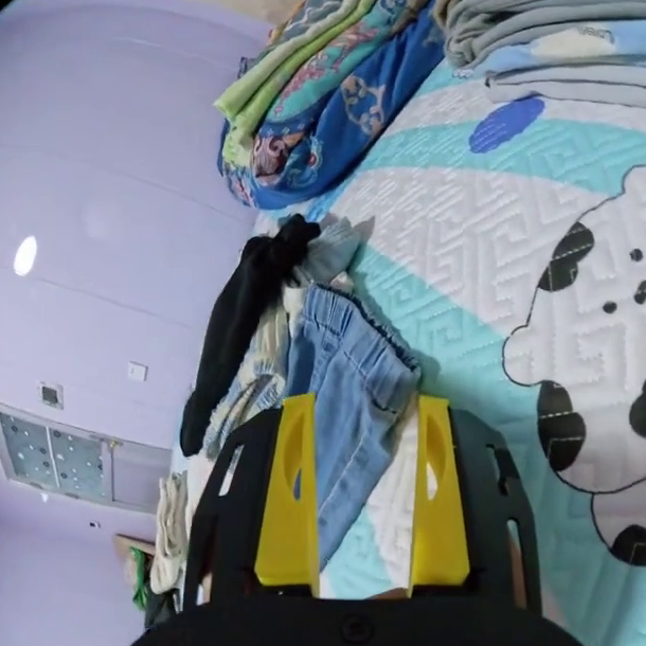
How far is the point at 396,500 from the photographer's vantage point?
5.61 inches

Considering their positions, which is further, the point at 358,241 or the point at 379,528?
the point at 358,241

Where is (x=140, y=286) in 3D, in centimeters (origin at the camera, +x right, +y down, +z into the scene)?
(-84.5, -20.8, 129.0)

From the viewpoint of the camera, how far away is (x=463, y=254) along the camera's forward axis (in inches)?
6.97

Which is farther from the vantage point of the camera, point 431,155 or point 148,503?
point 148,503

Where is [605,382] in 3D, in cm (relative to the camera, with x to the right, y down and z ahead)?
(10.7, 1.6, 8.1)

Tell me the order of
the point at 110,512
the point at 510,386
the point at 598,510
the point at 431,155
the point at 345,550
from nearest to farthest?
the point at 598,510
the point at 510,386
the point at 345,550
the point at 431,155
the point at 110,512

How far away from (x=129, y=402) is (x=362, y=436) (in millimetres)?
1789

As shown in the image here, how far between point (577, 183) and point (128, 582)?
136.31 inches

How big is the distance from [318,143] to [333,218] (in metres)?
0.109

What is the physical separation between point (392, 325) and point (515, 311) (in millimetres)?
95

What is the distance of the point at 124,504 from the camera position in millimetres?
1836

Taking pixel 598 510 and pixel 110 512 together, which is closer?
pixel 598 510

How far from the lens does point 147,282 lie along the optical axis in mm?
1294

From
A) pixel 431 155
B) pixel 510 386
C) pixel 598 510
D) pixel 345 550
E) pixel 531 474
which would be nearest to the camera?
pixel 598 510

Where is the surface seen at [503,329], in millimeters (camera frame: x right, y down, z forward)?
(89, 0, 133)

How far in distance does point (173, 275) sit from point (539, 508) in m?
1.490

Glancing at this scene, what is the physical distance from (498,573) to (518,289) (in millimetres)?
132

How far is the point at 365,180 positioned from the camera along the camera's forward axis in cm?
37.2

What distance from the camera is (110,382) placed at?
142.9 centimetres

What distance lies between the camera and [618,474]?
0.202 feet

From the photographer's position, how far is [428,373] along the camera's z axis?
16.7 centimetres

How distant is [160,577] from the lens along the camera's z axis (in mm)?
670
